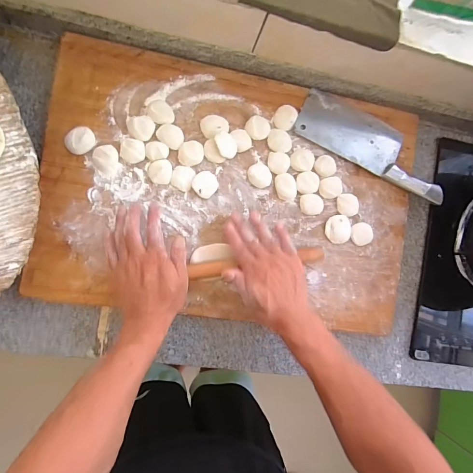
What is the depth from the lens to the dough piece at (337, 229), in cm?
53.9
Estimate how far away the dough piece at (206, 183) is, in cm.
50.3
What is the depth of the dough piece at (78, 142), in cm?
47.3
